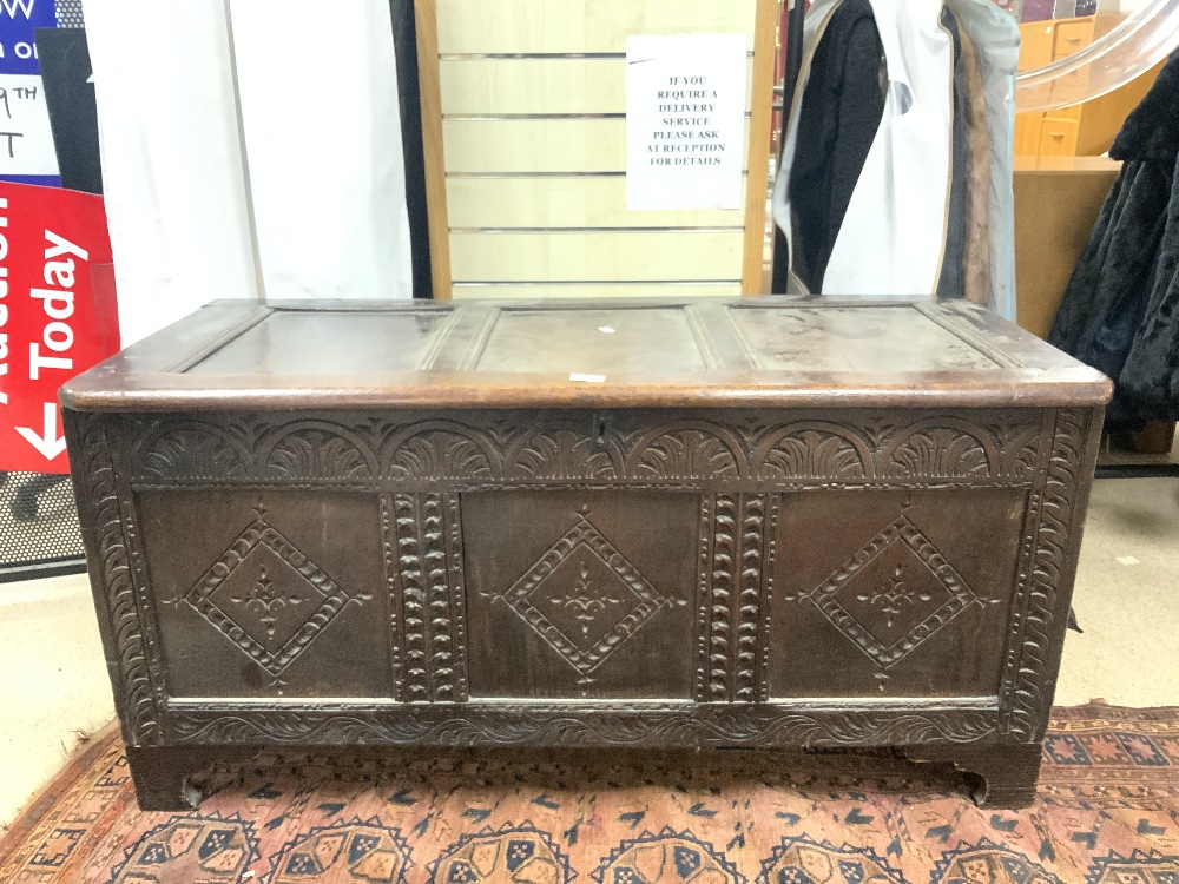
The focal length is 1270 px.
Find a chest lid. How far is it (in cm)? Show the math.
Location: (592, 355)
Edges: (68, 383), (1101, 376)
Apparent size = √((1101 - 68)² + (383 - 376)²) = 1033 px
Physical size ≈ 135.9 cm
Distance from the camera = focal length × physical size / apparent size = 1270 × 135.9 / 1033 = 167.1 cm
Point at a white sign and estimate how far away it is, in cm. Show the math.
Location: (685, 121)
Edges: (680, 206), (690, 34)
Apparent size = √((690 - 680)² + (206 - 34)²) = 172 px
Physical size ≈ 28.5 cm
Distance from the camera = focal length × physical size / apparent size = 1270 × 28.5 / 172 = 210.4 cm
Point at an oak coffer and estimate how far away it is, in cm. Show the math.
Location: (585, 532)
Edges: (83, 525), (1080, 525)
Apparent size = 1080 - 83 = 997 px
Physical size ≈ 130.8 cm
Distance from the camera = focal length × physical size / apparent size = 1270 × 130.8 / 997 = 166.6 cm
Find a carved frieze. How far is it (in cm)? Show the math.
Location: (585, 447)
Edges: (132, 454), (1031, 447)
Apparent size = √((1031 - 132)² + (454 - 447)²) = 899 px
Physical size ≈ 113.2 cm
Distance from the camera = focal length × physical size / apparent size = 1270 × 113.2 / 899 = 159.9 cm
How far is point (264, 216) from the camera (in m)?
2.066
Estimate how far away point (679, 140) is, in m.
2.109
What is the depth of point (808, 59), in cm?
214.5
